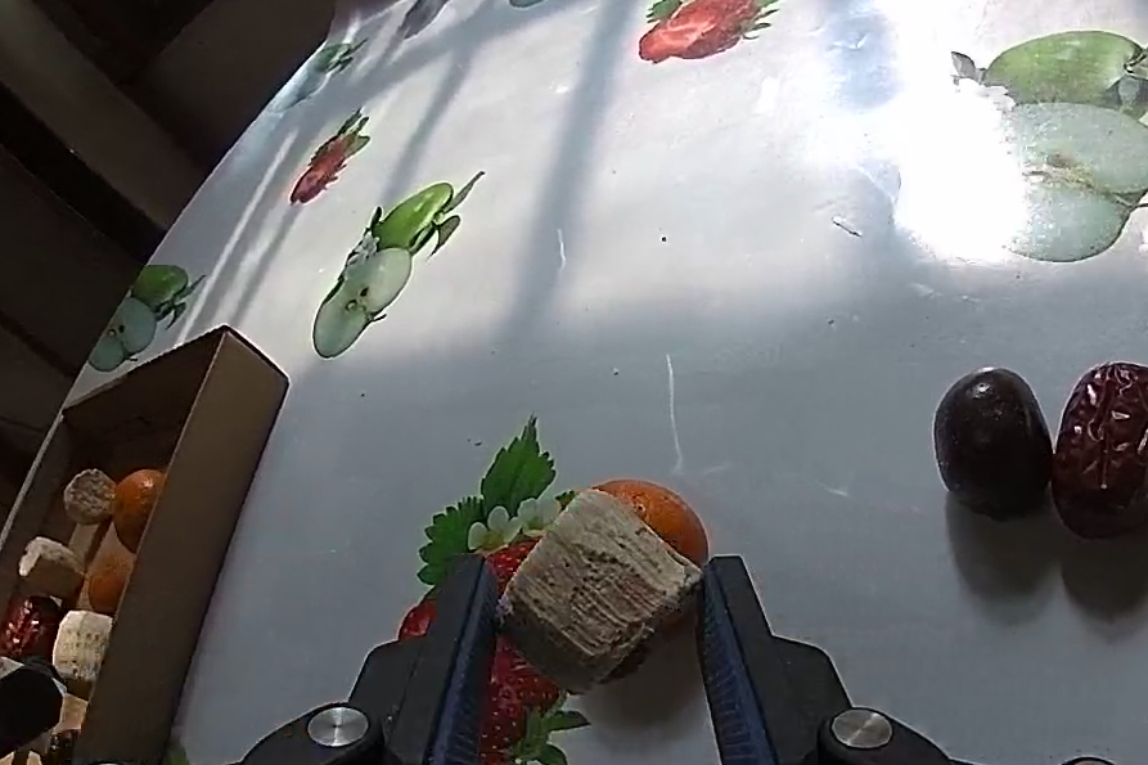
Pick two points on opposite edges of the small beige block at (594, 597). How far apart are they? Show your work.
Real span ≈ 2.0 cm
Edge pixels: (536, 546), (645, 643)
Span in pixels = √((645 - 536)² + (643 - 546)²) = 146 px
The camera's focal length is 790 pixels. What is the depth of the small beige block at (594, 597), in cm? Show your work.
Depth = focal length × real span / span in pixels = 790 × 2.0 / 146 = 10.8 cm
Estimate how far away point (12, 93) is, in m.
1.430
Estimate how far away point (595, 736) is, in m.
0.152
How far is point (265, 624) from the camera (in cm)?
23.4
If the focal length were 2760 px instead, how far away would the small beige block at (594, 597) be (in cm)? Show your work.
Depth = focal length × real span / span in pixels = 2760 × 2.0 / 146 = 37.8 cm
